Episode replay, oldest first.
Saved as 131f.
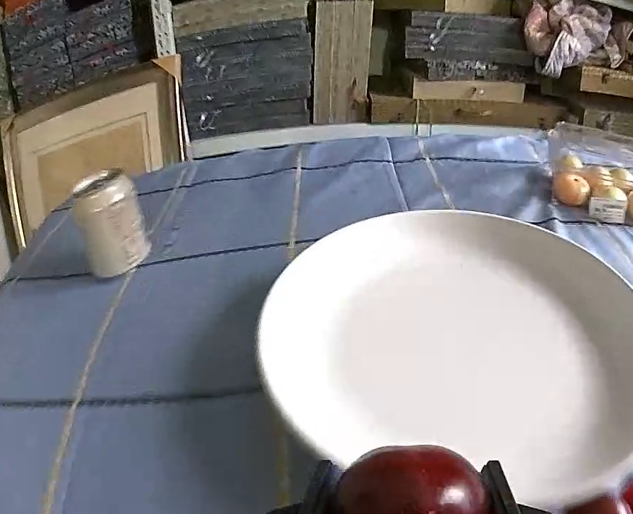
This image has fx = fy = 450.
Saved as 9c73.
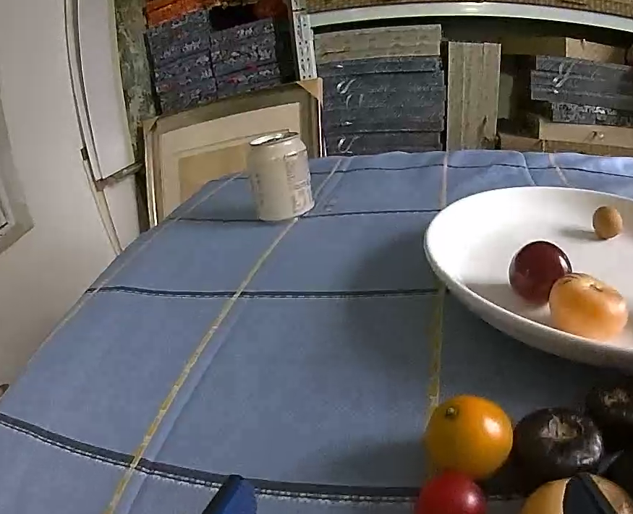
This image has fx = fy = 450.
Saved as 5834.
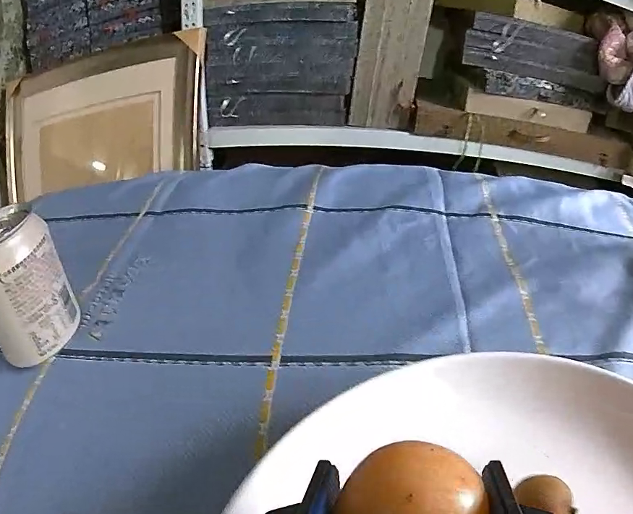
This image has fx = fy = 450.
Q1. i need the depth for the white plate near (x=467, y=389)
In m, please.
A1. about 0.186 m

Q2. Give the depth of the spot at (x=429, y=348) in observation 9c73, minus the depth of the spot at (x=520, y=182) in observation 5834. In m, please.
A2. -0.170 m

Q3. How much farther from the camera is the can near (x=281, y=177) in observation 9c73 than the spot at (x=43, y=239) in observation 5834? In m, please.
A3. 0.233 m

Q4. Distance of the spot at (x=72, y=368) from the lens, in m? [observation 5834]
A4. about 0.249 m

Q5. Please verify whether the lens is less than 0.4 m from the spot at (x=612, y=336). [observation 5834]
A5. yes

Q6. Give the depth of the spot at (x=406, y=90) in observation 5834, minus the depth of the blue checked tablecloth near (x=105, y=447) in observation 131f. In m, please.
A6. 0.894 m

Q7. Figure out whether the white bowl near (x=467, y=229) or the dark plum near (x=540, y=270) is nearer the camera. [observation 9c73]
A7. the dark plum

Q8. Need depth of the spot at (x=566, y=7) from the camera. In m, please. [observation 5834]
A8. about 0.983 m

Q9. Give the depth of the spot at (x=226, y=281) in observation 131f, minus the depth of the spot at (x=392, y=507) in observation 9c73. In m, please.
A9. 0.207 m

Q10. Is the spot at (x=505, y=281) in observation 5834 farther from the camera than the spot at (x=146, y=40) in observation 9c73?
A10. no

